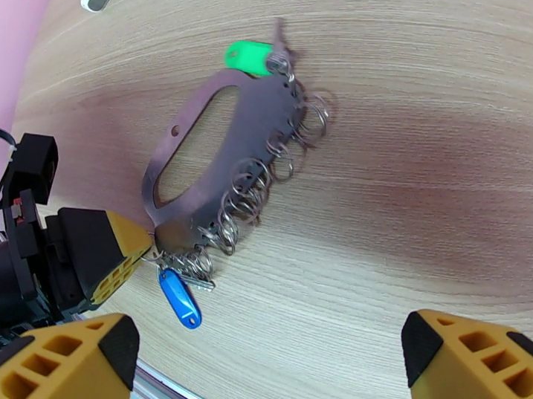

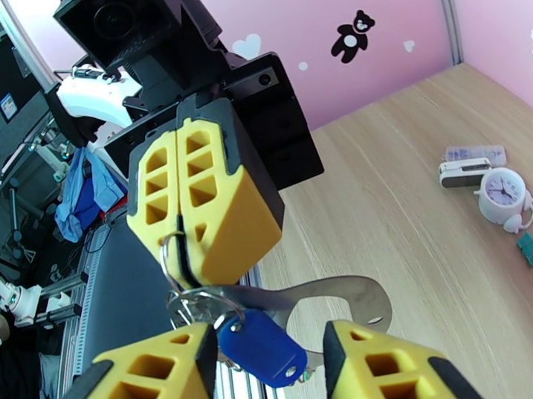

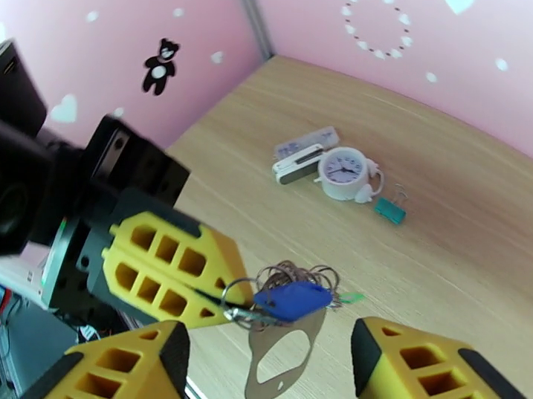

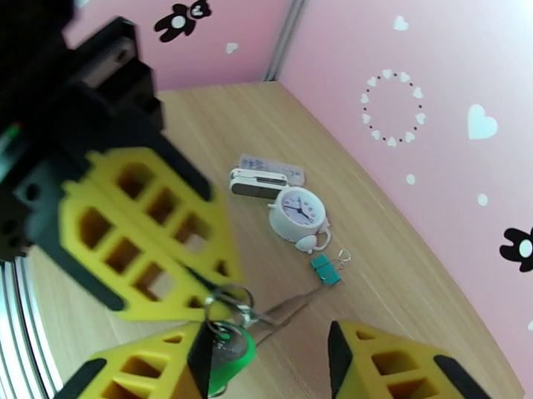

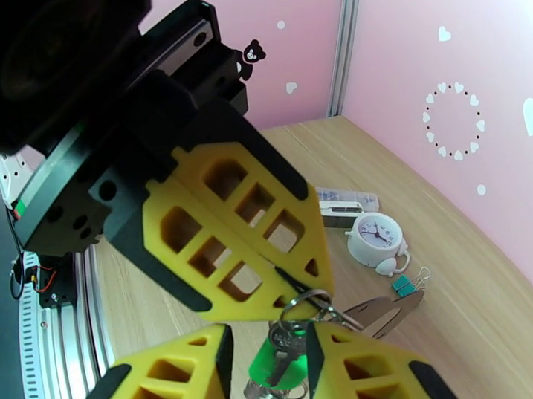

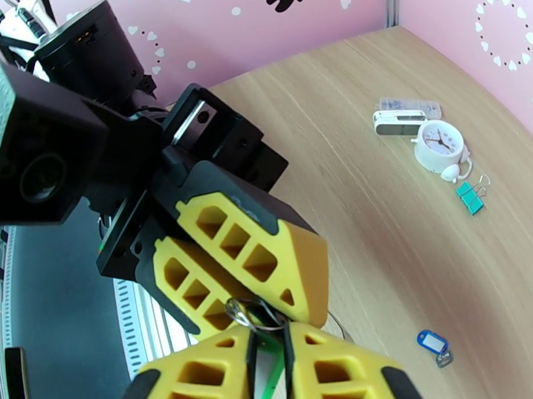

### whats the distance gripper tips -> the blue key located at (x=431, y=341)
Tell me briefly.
Close to 345 millimetres.

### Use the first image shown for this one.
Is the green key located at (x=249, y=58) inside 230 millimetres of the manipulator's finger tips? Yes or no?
yes

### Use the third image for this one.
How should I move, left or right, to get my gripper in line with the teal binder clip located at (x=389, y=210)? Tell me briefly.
My answer: right.

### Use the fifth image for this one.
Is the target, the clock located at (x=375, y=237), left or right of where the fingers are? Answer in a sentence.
I'm going with right.

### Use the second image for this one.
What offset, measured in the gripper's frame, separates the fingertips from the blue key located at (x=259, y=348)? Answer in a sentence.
It needs 5 millimetres left, 10 millimetres down and 1 millimetre forward.

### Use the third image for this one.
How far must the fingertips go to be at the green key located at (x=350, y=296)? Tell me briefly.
About 382 millimetres.

